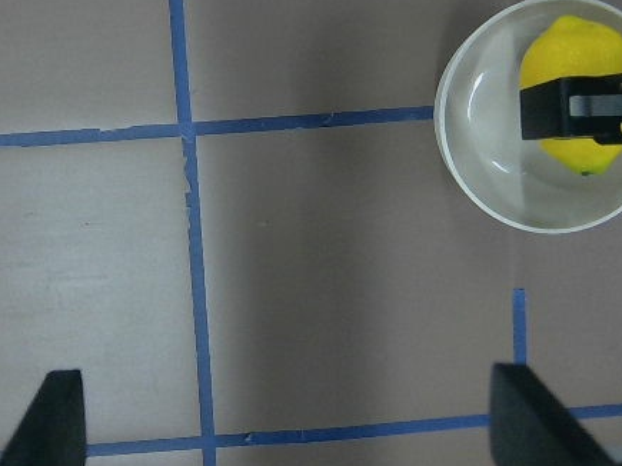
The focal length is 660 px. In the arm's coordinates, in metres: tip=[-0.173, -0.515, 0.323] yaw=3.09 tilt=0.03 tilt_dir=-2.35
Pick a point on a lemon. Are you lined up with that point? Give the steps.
Lemon: at (578, 46)
Spot straight below the gripper: (240, 182)
Offset right in the image ≈ 0.199 m
Offset up in the image ≈ 0.093 m
Image right, in the arm's axes = (cos(yaw), sin(yaw)) = (cos(3.09), sin(3.09)) = (-0.999, 0.052)
Image up, in the arm's axes = (-sin(yaw), cos(yaw)) = (-0.052, -0.999)
Move = offset right × image right + offset up × image up = 0.199 × (-0.999, 0.052) + 0.093 × (-0.052, -0.999) = (-0.204, -0.083) m
Goal = tip + move = (-0.173, -0.515) + (-0.204, -0.083) = (-0.377, -0.598) m
Distance to move = √((-0.204)² + (-0.083)²) = 0.220 m
Lined up (within 0.02 m)? 0.220 ≥ 0.02, so no
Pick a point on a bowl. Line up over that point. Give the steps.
Bowl: at (502, 169)
Spot straight below the gripper: (240, 182)
Offset right in the image ≈ 0.193 m
Offset up in the image ≈ 0.009 m
Image right, in the arm's axes = (cos(yaw), sin(yaw)) = (cos(3.09), sin(3.09)) = (-0.999, 0.052)
Image up, in the arm's axes = (-sin(yaw), cos(yaw)) = (-0.052, -0.999)
Move = offset right × image right + offset up × image up = 0.193 × (-0.999, 0.052) + 0.009 × (-0.052, -0.999) = (-0.193, 0.001) m
Goal = tip + move = (-0.173, -0.515) + (-0.193, 0.001) = (-0.366, -0.514) m
Distance to move = √((-0.193)² + 0.001²) = 0.193 m
Lined up to begin with (within 0.02 m)? 0.193 ≥ 0.02, so no
